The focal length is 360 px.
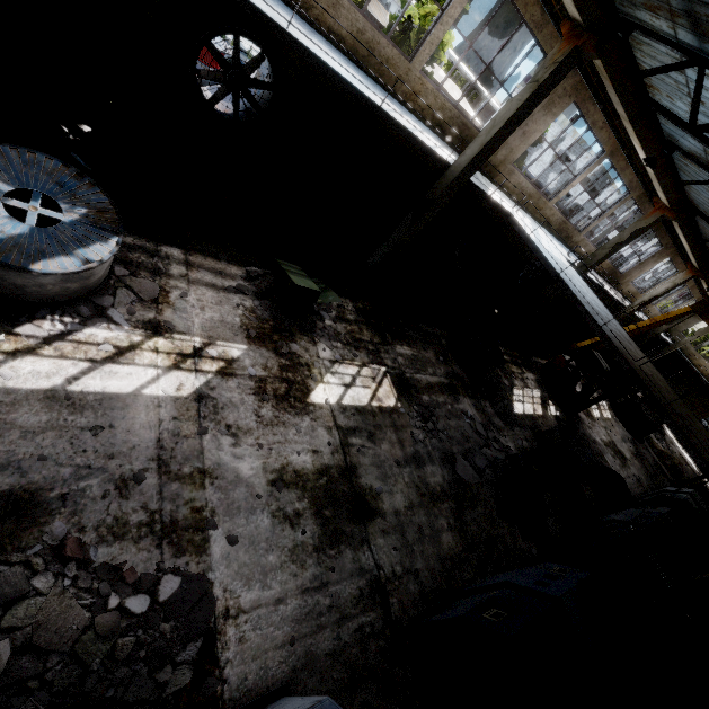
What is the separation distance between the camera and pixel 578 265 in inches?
657

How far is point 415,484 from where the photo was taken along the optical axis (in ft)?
26.1

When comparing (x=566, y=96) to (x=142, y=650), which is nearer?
(x=142, y=650)

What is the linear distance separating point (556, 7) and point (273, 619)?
15690 millimetres

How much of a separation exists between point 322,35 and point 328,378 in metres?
8.70

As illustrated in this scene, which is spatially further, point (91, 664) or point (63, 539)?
point (63, 539)

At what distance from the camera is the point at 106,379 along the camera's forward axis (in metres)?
5.28

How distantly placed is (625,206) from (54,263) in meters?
71.0

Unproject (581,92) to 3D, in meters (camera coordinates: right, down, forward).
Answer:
(7.88, -9.08, 12.45)

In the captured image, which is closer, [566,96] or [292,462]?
[292,462]

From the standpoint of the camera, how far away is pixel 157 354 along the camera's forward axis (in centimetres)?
598

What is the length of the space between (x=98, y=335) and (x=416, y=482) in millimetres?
6637

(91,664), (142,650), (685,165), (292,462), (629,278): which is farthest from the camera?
(629,278)

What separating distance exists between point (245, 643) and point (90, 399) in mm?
3775

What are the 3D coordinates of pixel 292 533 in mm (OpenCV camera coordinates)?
(-965, 2806, 5658)

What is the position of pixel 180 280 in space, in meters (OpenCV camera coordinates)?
(-3.44, -1.47, 7.18)

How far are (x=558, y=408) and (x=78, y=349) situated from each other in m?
17.6

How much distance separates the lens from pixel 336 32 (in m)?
9.16

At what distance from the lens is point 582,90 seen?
12.4 m

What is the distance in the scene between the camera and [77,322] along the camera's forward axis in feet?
17.9

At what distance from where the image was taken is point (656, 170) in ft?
40.3

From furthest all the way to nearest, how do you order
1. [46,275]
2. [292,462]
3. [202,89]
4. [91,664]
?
1. [202,89]
2. [292,462]
3. [46,275]
4. [91,664]

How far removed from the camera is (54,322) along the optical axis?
528 cm
